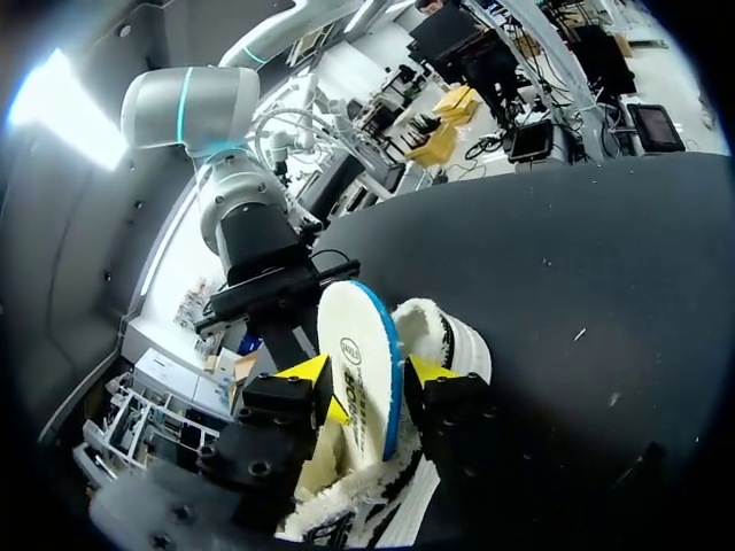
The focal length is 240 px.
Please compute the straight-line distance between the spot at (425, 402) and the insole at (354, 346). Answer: roughly 4.2 cm
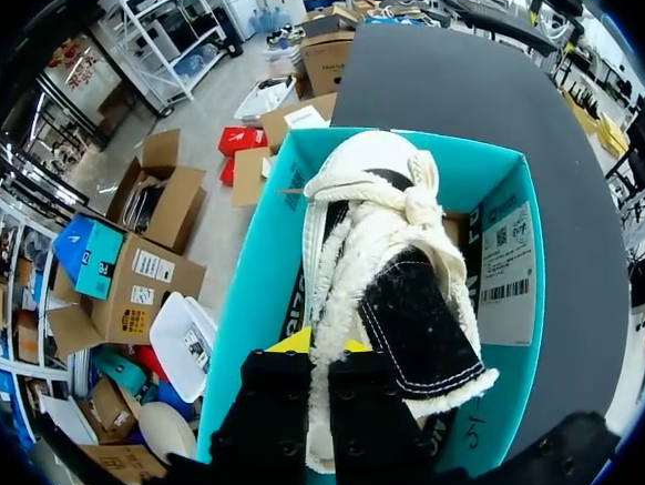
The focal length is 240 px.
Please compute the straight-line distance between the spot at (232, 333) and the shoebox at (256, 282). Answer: roughly 4.3 cm
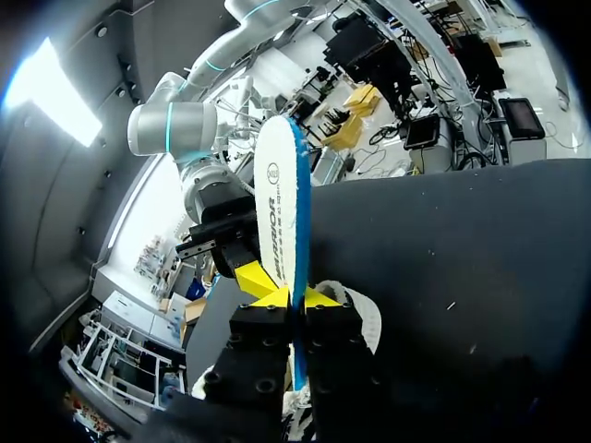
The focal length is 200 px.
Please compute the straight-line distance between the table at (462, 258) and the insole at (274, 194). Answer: roughly 16.0 cm
